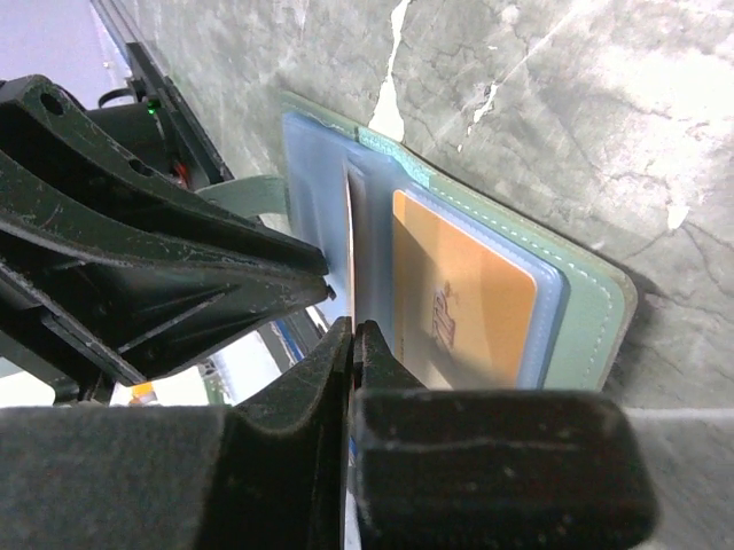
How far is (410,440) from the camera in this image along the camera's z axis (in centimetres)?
3.2

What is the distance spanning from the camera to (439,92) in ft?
0.382

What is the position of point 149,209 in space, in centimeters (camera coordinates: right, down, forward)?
(-8.2, -2.3, 16.3)

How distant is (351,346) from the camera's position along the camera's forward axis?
11.8cm

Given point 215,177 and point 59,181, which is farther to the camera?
point 215,177

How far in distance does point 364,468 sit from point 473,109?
0.098 metres

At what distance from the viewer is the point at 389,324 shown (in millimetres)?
164

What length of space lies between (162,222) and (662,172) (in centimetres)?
15.7

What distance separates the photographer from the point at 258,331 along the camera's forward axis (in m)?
0.359

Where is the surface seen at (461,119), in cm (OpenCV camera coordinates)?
(2.2, -3.8, 11.3)

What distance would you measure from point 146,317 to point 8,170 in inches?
2.55

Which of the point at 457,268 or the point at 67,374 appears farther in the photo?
the point at 67,374

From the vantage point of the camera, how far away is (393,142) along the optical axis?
137 mm

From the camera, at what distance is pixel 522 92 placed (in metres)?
0.096

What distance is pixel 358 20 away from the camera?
5.26 inches

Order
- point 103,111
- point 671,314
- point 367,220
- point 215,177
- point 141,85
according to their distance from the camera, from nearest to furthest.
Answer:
point 671,314 → point 367,220 → point 215,177 → point 103,111 → point 141,85
